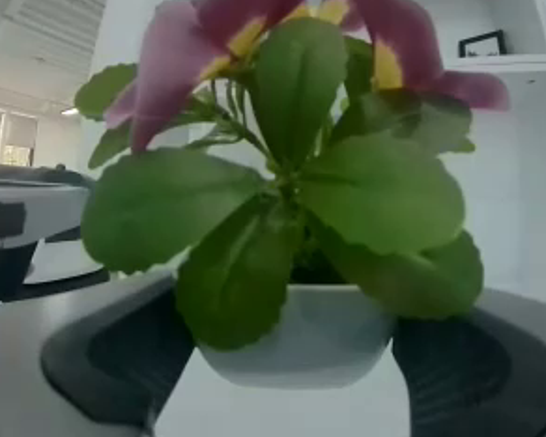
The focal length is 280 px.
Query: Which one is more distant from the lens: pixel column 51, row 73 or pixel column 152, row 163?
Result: pixel column 51, row 73
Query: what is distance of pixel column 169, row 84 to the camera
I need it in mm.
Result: 62mm
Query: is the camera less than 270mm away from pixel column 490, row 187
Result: no
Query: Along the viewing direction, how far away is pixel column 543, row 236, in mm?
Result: 435mm
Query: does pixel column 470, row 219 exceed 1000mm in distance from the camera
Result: no
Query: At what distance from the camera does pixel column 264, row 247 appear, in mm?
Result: 67mm
